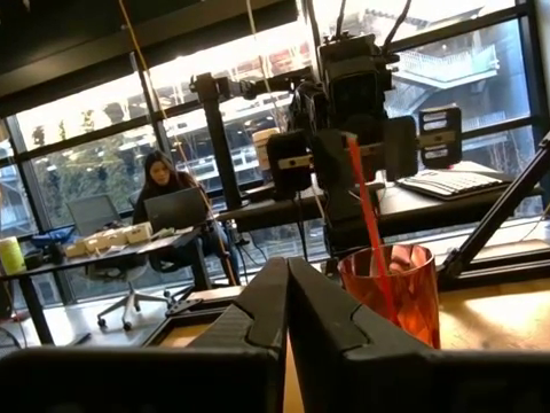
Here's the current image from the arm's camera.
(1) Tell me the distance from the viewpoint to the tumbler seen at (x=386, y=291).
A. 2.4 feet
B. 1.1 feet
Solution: B
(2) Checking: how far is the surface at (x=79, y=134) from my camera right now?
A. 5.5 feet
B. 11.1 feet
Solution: B
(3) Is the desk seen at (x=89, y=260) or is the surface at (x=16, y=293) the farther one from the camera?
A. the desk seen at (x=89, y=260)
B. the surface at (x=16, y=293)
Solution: B
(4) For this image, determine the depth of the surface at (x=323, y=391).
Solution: 0.2 feet
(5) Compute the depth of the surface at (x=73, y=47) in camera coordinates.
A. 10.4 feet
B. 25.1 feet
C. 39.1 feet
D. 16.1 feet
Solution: A
